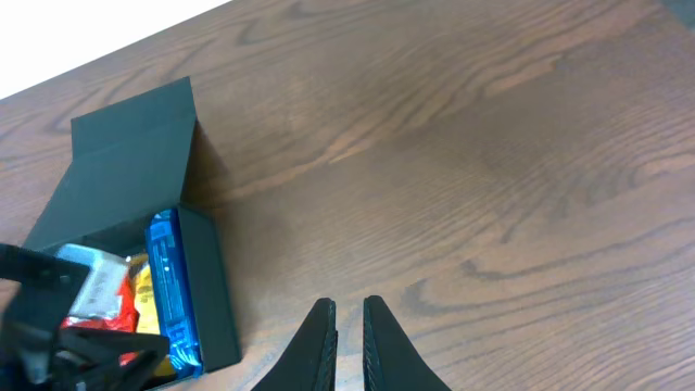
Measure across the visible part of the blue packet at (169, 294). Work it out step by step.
Actual size ≈ 3.4 cm
Edges: (155, 297), (189, 291)
Size in the image = √((189 − 155)² + (297 − 291)²) = 35 px
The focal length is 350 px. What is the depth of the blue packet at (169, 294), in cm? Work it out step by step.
Depth = focal length × actual size / size in the image = 350 × 3.4 / 35 = 34.0 cm
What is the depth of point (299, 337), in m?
0.071
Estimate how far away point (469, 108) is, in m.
0.461
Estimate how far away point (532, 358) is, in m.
0.362
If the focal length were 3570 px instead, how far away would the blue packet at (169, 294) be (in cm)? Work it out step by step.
Depth = focal length × actual size / size in the image = 3570 × 3.4 / 35 = 346.8 cm
